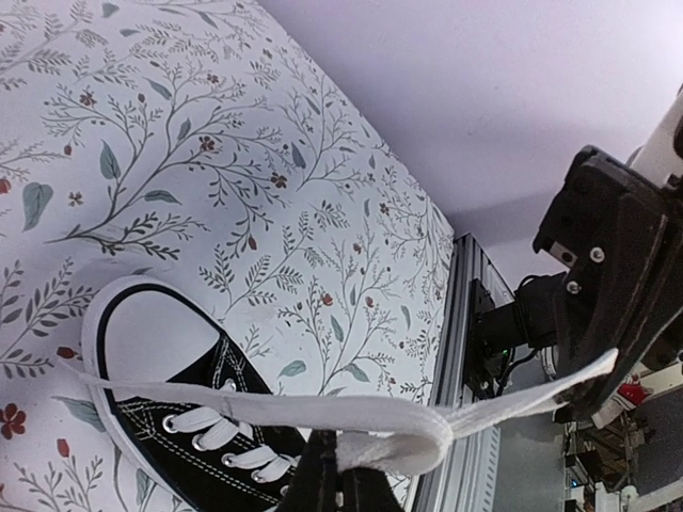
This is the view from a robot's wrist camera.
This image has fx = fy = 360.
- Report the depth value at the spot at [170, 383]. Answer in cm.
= 14.5
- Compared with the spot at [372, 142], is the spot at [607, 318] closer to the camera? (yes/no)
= yes
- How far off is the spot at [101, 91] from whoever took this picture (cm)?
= 21.9
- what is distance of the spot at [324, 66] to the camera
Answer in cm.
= 52.1
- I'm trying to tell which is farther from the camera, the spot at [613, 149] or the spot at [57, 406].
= spot at [613, 149]
